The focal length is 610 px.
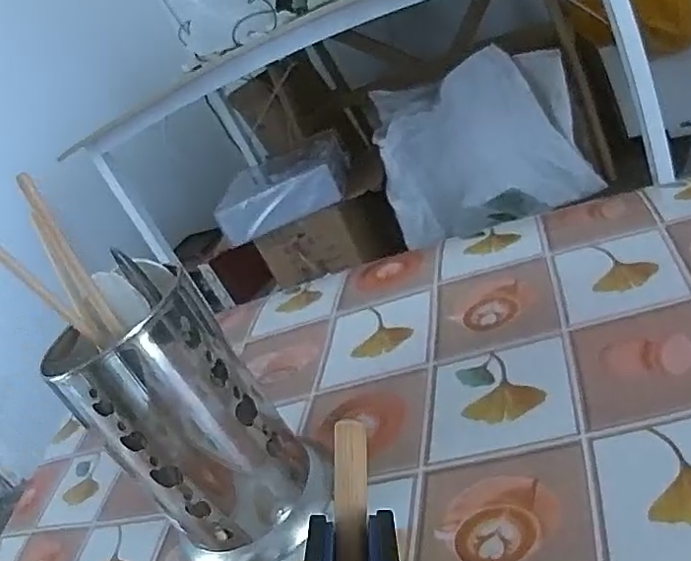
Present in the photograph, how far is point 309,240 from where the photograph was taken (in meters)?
1.42

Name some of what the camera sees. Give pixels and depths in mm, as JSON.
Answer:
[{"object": "holder", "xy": [187, 421], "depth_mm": 297}, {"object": "table", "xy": [689, 431], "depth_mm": 273}]

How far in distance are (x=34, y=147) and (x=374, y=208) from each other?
114.3 centimetres

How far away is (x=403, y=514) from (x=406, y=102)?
1386 millimetres

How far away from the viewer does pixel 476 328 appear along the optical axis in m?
0.43

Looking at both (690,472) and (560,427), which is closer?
(690,472)

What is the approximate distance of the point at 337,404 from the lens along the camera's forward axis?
0.43 m

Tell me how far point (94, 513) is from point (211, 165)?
84.17 inches

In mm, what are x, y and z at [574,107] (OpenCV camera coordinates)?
(574, -461, 1436)

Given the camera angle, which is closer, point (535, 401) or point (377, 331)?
point (535, 401)

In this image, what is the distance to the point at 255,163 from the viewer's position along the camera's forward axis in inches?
69.57

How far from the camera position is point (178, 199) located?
7.421ft

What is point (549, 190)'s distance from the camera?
146.4cm

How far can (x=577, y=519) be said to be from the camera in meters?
0.26

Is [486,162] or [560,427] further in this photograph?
[486,162]

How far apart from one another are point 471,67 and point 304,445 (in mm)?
1291

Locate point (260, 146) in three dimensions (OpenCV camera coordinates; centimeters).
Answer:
(-26.5, -42.7, 186.4)

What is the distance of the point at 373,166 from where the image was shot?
4.726 feet
